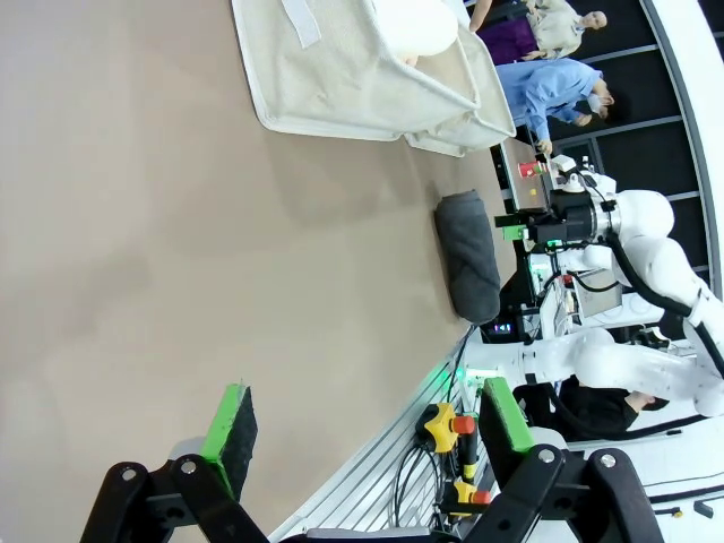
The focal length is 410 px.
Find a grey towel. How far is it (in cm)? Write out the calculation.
Location: (467, 255)
Opposite edges: (455, 193), (482, 324)
Size in the image = sqrt((482 - 455)^2 + (324 - 193)^2) = 134 px
Real size ≈ 21.2 cm
Depth = focal length * real size / size in the image = 410 * 21.2 / 134 = 64.9 cm
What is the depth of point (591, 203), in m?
0.61
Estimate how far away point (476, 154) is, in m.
0.94
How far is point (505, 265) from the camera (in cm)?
98.7
